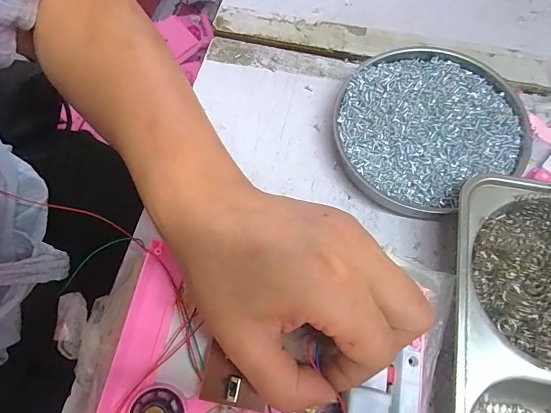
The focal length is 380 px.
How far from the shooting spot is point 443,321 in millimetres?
219

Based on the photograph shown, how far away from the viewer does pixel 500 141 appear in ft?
0.89

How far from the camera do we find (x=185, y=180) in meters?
0.19

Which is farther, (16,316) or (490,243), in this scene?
(16,316)

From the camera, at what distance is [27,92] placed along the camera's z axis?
0.38 metres

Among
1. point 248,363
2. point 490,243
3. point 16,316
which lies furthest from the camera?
point 16,316

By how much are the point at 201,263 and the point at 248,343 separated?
4.0cm

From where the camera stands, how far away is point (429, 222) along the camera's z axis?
27.4 cm

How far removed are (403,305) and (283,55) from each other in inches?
9.77

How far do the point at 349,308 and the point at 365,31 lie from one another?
10.58 inches

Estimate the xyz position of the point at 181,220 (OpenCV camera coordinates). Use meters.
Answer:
(-0.044, 0.007, 0.179)

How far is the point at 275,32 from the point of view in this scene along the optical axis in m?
0.34

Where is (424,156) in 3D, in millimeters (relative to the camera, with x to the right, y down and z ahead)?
(106, -35, 273)

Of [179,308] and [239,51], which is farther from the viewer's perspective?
[239,51]

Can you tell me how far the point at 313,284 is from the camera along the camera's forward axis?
149 millimetres

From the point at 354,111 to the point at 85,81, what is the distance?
0.596ft

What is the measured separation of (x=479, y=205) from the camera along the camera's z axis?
0.24 m

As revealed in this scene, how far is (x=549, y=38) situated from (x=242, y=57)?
0.851ft

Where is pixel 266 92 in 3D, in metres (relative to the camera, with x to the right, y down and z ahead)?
(-0.008, -0.096, 0.324)

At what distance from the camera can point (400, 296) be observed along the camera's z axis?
6.50 inches

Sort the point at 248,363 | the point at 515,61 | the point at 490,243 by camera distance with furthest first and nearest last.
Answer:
the point at 515,61, the point at 490,243, the point at 248,363

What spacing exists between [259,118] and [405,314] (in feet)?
0.67

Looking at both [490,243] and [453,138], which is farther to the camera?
[453,138]
